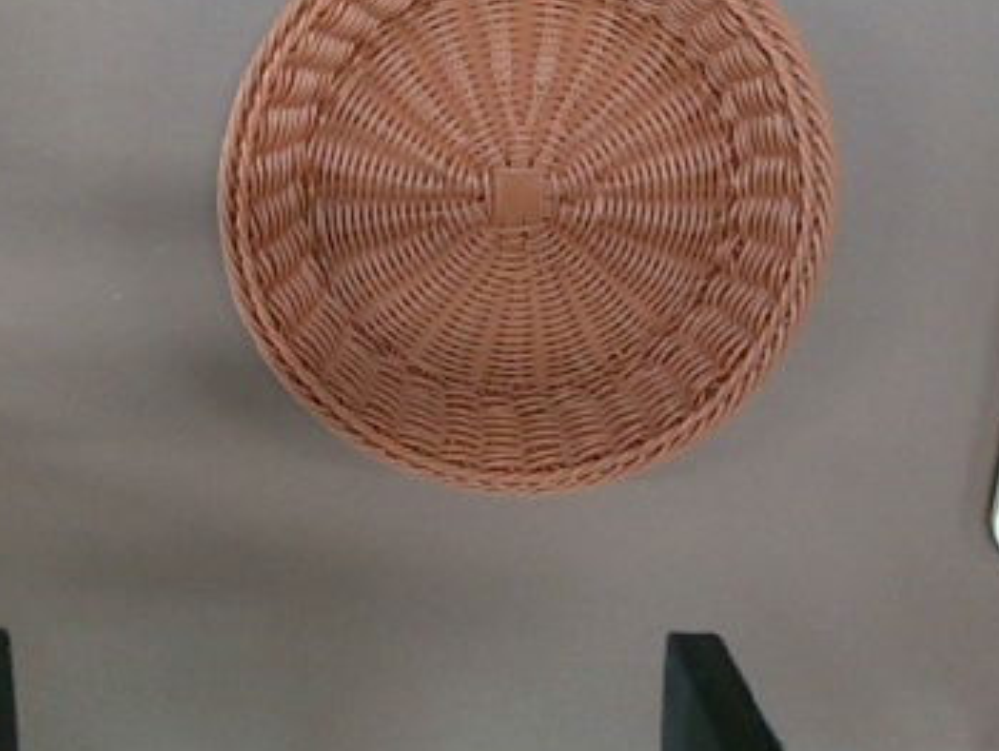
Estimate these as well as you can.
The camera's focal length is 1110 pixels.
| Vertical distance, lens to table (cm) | 57.5 |
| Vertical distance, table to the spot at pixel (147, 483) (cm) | 0.0 |
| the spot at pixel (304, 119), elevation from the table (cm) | 2.2 |
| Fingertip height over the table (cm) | 43.2 |
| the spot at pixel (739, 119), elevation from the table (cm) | 2.3 |
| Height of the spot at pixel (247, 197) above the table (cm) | 5.4 |
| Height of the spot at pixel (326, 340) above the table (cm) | 3.2 |
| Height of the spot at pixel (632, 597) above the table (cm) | 0.0 |
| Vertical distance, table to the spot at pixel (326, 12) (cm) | 5.2 |
